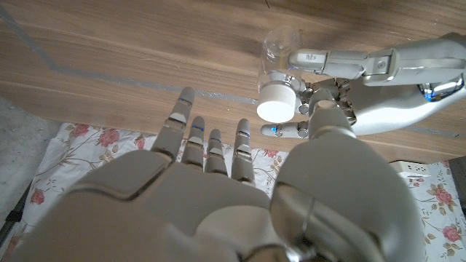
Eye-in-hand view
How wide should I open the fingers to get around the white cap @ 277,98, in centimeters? 3.3 cm
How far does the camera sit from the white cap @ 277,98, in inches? 5.9 in
